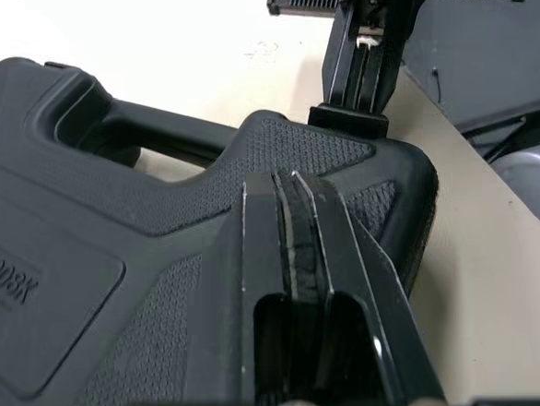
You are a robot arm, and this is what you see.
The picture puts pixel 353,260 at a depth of 6.2 cm.
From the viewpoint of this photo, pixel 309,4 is 17.4 cm away.
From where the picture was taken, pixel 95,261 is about 11.4 cm away.
